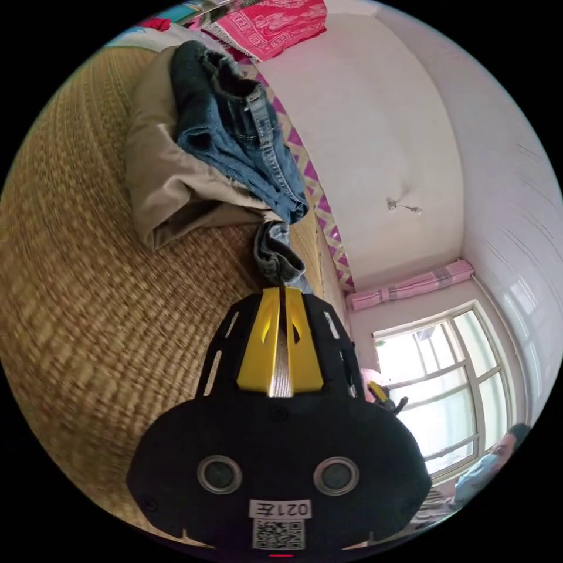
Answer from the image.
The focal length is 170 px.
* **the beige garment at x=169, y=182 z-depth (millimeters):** 89
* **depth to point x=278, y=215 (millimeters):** 351
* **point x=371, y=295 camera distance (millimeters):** 2424
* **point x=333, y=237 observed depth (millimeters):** 2206
